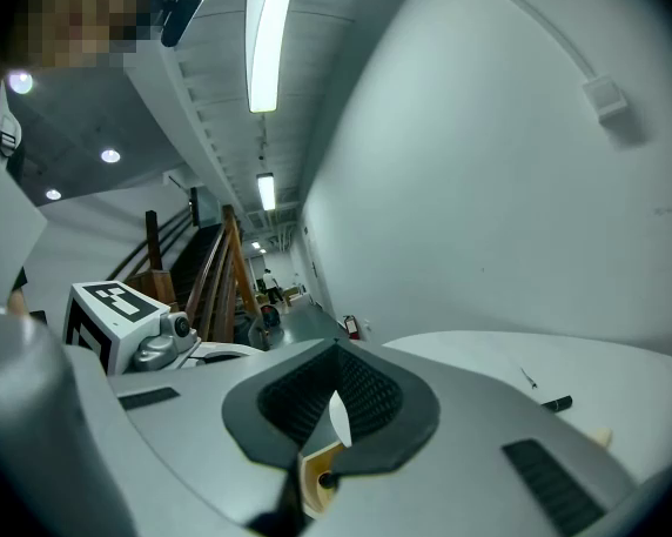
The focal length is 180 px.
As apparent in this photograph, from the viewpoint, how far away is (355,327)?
195.8 cm

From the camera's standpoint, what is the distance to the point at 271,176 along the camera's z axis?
1.840 metres

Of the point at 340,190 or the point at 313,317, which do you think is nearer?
the point at 340,190

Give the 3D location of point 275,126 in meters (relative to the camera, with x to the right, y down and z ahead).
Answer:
(-0.620, -1.407, 1.415)

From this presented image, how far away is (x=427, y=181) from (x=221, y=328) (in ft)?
6.077

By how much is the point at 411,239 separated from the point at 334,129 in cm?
113.9

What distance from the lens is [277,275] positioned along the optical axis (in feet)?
14.377

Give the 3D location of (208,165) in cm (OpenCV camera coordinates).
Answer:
(-130.1, -101.6, 140.3)

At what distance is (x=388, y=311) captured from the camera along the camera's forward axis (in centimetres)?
129.0

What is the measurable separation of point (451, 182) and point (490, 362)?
0.614 metres

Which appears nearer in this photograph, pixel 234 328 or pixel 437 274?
pixel 437 274

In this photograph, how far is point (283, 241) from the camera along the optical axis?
4.174 metres

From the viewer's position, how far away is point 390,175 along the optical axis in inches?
33.30

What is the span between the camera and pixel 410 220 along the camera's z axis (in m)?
0.820

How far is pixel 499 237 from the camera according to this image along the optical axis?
17.45 inches

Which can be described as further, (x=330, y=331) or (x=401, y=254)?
(x=330, y=331)

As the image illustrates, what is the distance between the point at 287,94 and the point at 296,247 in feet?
10.613
